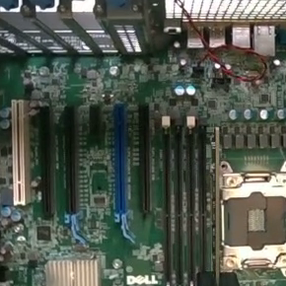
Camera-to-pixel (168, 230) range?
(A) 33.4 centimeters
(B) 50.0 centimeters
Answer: A
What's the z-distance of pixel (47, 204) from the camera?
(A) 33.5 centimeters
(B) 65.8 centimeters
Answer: A
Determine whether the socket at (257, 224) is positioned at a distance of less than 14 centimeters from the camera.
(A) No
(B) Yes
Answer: A
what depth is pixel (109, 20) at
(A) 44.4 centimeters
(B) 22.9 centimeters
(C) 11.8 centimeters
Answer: B
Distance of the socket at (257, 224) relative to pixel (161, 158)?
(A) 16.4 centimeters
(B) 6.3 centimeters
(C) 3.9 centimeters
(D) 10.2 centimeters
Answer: D
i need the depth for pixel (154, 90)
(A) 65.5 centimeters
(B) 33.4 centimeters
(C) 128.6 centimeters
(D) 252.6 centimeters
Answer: B
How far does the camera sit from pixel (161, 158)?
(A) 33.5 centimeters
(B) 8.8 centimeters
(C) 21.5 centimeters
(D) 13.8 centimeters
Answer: A
